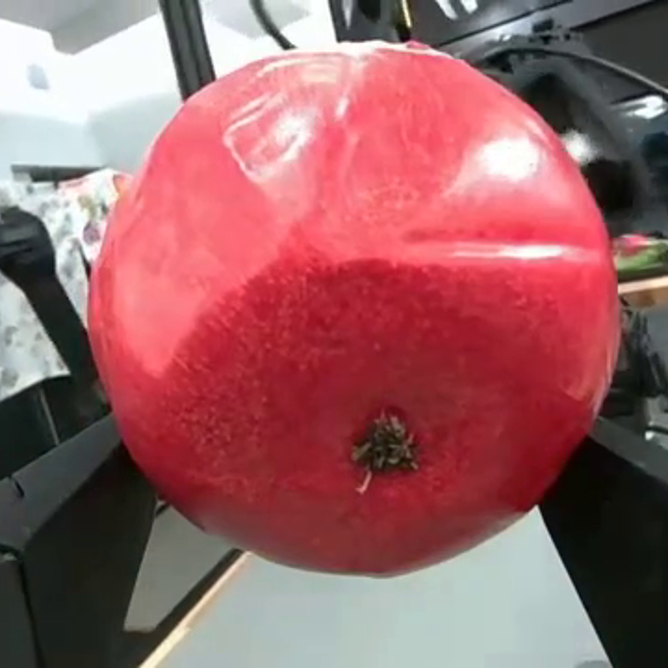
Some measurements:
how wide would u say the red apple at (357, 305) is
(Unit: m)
About 0.066 m, judging by the image.

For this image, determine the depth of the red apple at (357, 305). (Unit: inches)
I'd estimate 2.6 in.

